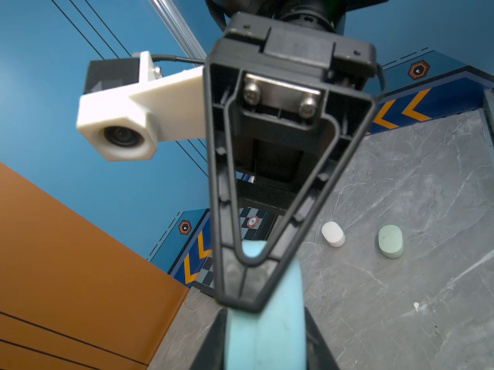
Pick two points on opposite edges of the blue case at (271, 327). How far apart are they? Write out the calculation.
True span ≈ 2.5 cm
Edge pixels: (226, 327), (305, 327)
Span in pixels = 305 − 226 = 79 px
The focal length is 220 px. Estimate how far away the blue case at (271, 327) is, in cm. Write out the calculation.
Depth = focal length × true span ÷ span in pixels = 220 × 2.5 ÷ 79 = 7.0 cm
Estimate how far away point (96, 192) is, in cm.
55.2
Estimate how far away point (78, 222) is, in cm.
51.3
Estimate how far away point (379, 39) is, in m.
0.567
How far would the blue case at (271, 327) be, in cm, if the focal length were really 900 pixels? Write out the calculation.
Depth = focal length × true span ÷ span in pixels = 900 × 2.5 ÷ 79 = 28.5 cm
